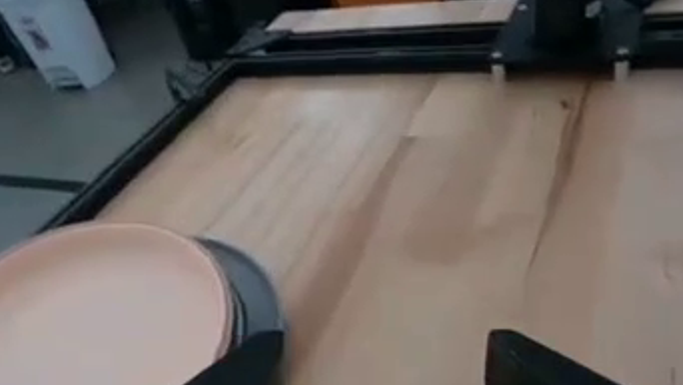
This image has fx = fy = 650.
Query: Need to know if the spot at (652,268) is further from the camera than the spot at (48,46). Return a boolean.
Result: False
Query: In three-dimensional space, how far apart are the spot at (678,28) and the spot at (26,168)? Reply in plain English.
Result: About 3008 mm apart.
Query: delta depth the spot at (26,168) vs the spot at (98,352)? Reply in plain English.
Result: It's 2655 mm farther away.
